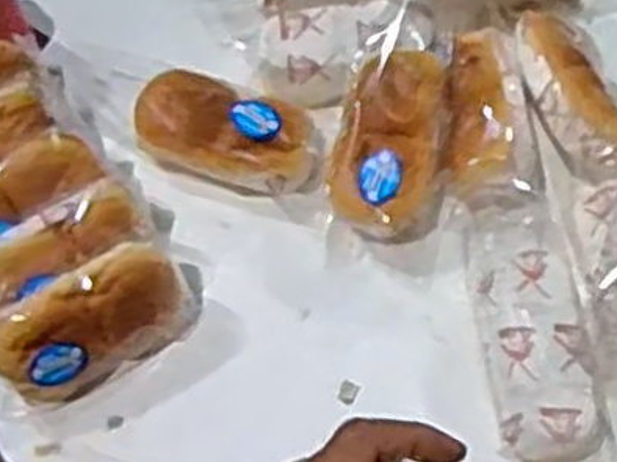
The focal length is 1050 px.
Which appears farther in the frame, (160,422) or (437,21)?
(437,21)

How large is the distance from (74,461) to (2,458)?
0.156 ft

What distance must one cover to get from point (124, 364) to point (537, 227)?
12.25 inches

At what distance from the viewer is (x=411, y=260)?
0.764 metres

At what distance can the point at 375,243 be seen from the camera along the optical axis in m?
0.767

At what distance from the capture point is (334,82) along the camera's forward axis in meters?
0.810

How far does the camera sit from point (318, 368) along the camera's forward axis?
0.718 m

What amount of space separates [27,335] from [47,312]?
0.78 inches

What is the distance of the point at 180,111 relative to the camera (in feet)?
2.593

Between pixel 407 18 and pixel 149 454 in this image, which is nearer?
pixel 149 454

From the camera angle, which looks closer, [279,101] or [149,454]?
[149,454]

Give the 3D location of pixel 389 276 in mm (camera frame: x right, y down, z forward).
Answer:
(59, 33, 757)

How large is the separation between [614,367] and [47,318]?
1.265 feet

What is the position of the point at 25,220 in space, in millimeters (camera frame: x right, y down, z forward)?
(-194, -7, 728)

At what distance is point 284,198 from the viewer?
31.10 inches

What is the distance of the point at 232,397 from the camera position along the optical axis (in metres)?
0.711

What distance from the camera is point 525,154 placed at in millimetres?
764

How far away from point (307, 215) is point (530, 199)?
0.164 metres

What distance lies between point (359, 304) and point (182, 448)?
16.0 cm

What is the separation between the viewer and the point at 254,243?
0.778 metres

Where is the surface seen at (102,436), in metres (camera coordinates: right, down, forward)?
(-0.140, 0.140, 0.711)
